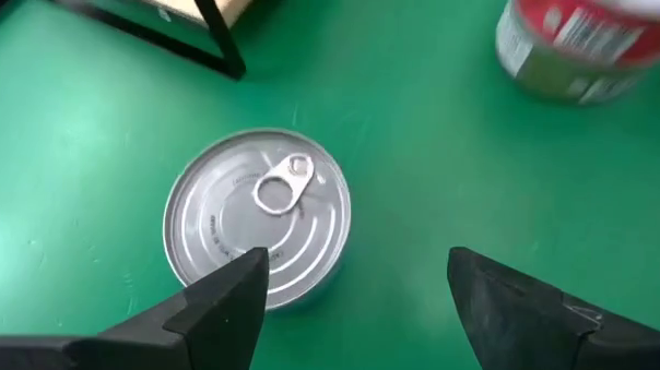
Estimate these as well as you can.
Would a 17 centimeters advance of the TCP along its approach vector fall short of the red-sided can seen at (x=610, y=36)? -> no
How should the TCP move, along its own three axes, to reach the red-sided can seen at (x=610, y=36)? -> 11 centimeters right, then 7 centimeters up, then 7 centimeters forward
